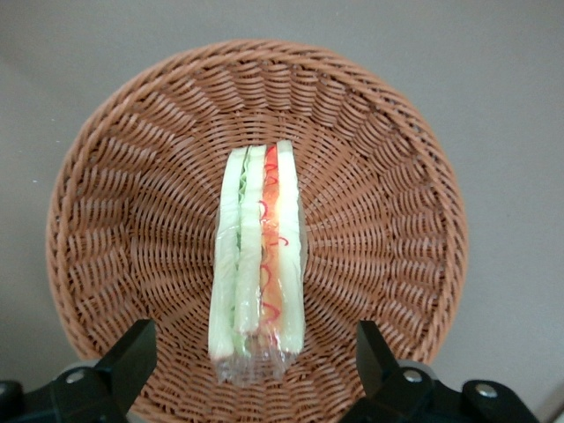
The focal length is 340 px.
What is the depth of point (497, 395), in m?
0.09
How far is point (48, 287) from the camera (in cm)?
29.0
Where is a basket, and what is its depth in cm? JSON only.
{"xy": [115, 221], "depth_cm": 27.0}
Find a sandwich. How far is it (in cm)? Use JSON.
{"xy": [257, 261], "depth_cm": 18.3}
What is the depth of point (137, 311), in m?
0.28
